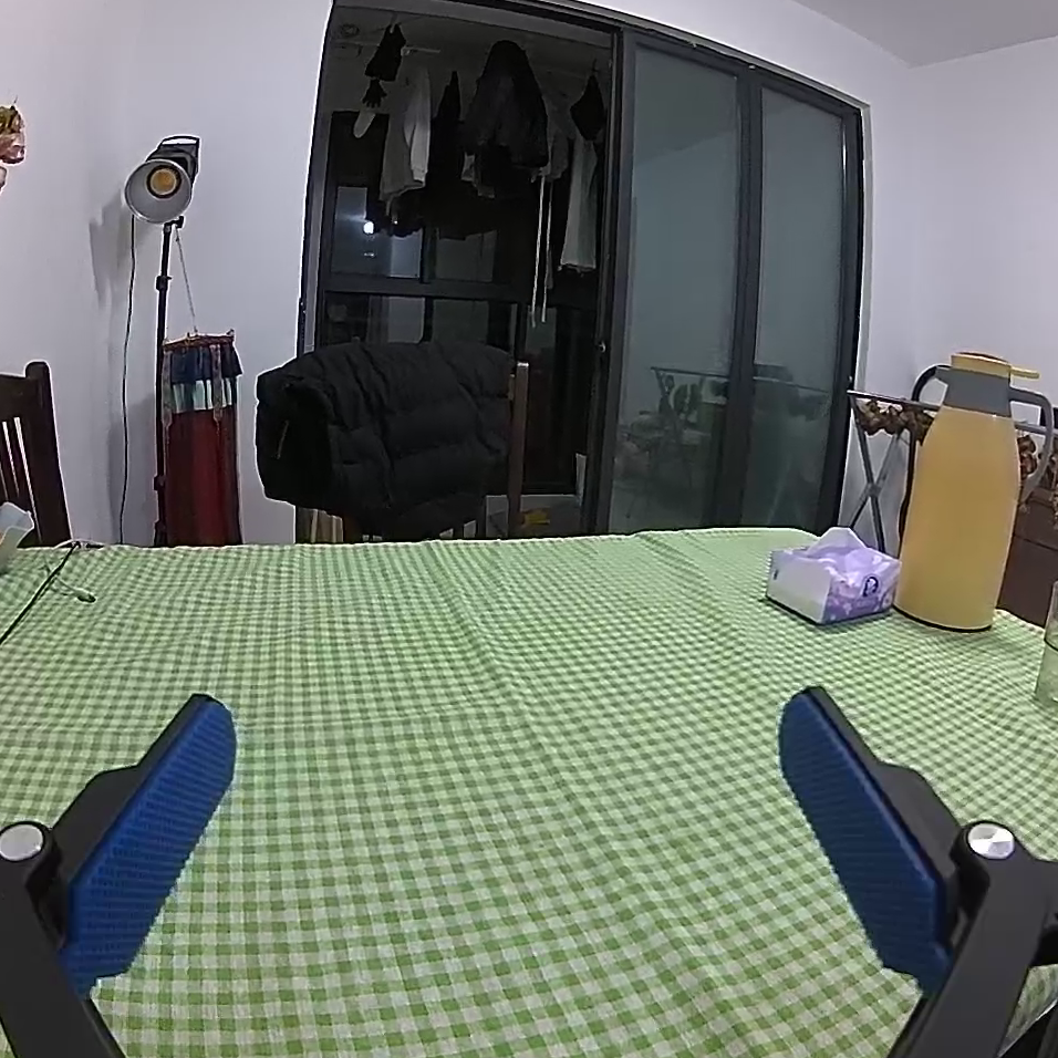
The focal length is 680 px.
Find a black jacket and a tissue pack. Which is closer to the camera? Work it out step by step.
Black jacket: at (390, 438), depth: about 125.7 cm
Tissue pack: at (832, 579), depth: about 64.2 cm
Compare the depths: 64.2 < 125.7
Closer to the camera: tissue pack
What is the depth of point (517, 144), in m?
2.735
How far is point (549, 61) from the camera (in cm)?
273.2
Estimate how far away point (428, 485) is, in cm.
126.4
